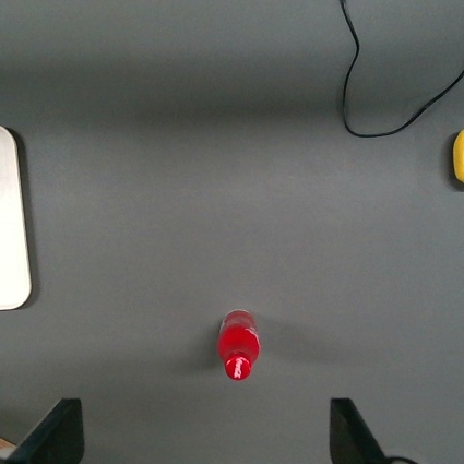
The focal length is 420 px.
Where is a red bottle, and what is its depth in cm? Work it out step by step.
Position in the image: (238, 346)
Edge pixels: (217, 345), (260, 345)
Span in pixels = 260 − 217 = 43 px
True span ≈ 5.0 cm
Depth = focal length × true span ÷ span in pixels = 420 × 5.0 ÷ 43 = 48.8 cm
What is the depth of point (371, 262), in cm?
61.2
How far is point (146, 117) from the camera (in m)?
0.600
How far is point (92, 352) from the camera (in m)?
0.629
